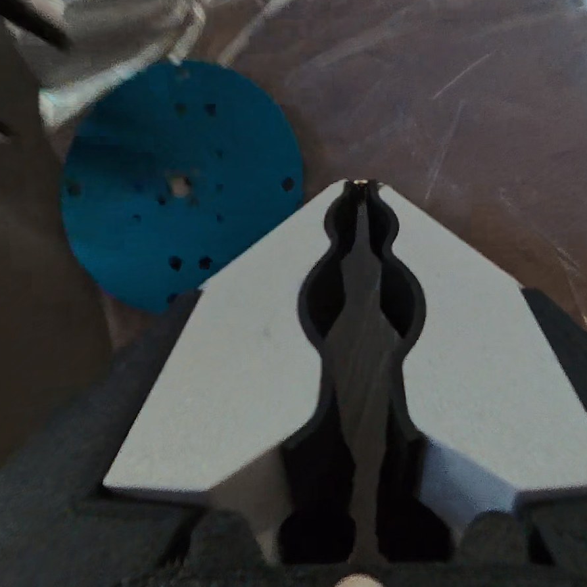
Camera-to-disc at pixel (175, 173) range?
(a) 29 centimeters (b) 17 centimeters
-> b
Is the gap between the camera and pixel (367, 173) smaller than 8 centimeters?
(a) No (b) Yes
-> a
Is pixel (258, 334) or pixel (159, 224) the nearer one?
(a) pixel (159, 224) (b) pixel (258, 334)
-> b
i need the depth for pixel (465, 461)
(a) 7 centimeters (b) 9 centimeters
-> a
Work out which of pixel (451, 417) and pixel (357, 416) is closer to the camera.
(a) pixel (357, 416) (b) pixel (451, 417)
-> b
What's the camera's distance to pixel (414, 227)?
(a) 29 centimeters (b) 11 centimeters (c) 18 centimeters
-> b
